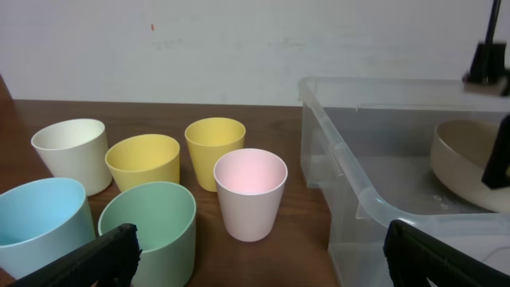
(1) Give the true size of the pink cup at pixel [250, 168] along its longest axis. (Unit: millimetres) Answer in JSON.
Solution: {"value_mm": 100}
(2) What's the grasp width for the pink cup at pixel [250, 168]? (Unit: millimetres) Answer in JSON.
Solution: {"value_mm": 66}
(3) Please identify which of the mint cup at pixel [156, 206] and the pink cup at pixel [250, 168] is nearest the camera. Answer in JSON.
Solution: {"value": "mint cup"}
